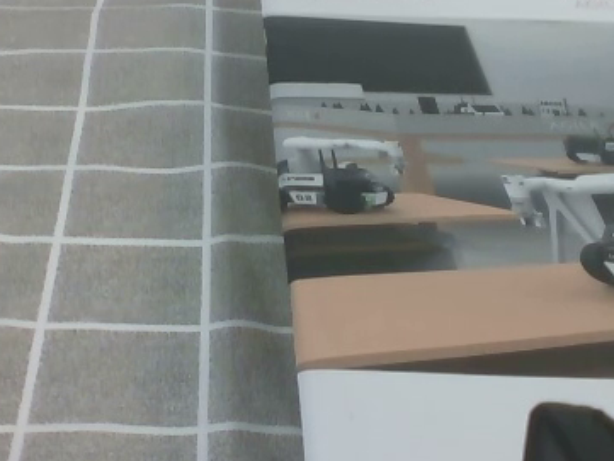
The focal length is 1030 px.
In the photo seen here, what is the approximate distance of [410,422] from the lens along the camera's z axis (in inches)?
9.28

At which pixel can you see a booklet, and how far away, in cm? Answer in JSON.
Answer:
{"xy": [441, 436], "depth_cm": 23.3}

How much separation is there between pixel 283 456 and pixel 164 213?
0.106 metres

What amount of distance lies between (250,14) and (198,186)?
121 millimetres

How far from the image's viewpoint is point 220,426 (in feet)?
0.878

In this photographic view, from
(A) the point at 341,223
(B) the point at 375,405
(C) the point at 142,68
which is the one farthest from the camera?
(C) the point at 142,68

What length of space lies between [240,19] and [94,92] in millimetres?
79

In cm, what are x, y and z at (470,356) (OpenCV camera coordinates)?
(3.9, 3.0, 25.2)

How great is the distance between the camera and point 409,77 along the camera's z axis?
34.9 cm

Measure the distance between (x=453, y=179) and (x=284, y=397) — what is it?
0.082 metres

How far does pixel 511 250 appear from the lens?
28.3cm

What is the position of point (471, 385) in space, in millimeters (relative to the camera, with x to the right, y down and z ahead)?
(38, 36, 245)

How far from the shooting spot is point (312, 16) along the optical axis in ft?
1.247

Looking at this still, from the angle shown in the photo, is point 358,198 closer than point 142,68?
Yes

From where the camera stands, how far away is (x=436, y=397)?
9.51 inches

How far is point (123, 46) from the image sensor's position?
0.415 meters

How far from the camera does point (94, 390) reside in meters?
0.276

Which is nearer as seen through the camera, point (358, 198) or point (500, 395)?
point (500, 395)
